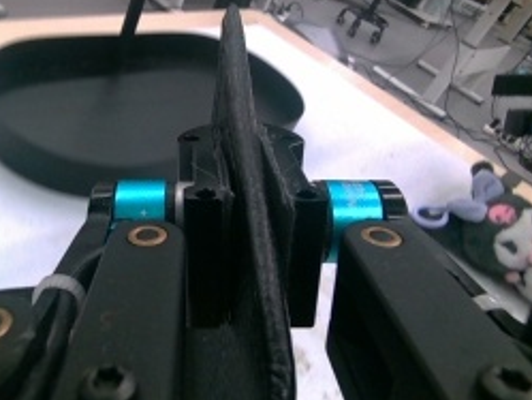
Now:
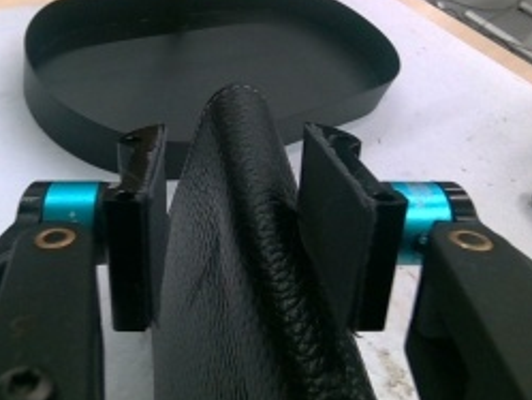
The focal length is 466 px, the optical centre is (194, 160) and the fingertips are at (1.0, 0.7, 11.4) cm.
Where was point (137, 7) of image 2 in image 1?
[79, 54]
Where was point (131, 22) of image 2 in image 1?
[73, 65]
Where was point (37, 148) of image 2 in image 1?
out of view
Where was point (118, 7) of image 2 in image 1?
[62, 53]
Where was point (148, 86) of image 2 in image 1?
[91, 121]
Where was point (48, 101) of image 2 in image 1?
[2, 131]
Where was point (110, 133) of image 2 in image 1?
[60, 160]
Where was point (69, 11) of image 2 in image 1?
[18, 55]
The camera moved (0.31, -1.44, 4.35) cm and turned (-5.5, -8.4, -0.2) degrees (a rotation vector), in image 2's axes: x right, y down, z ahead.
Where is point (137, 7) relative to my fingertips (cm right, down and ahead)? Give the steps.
Match in image 1: (79, 54)
Lens distortion: small, but the shift is too small to rely on once the turn is undone
Depth ≈ 34.5 cm
Right of the camera = (x - centre x) * depth / focal length = (137 - 194) * 34.5 / 466 = -4.2 cm
Down from the camera = (y - centre y) * depth / focal length = (7 - 160) * 34.5 / 466 = -11.3 cm
From the fingertips = (right, down, depth) - fingertips = (-4.2, -11.3, 34.5) - (1.0, 0.7, 11.4) = (-5.2, -12.0, 23.1) cm
Between the fingers? no
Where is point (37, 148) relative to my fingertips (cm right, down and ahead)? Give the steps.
Match in image 1: out of view, so can't triangulate
Depth ≈ 24.9 cm
Right of the camera = (x - centre x) * depth / focal length = (37 - 194) * 24.9 / 466 = -8.4 cm
Down from the camera = (y - centre y) * depth / focal length = (148 - 160) * 24.9 / 466 = -0.6 cm
From the fingertips = (right, down, depth) - fingertips = (-8.4, -0.6, 24.9) - (1.0, 0.7, 11.4) = (-9.4, -1.3, 13.5) cm
Between the fingers? no
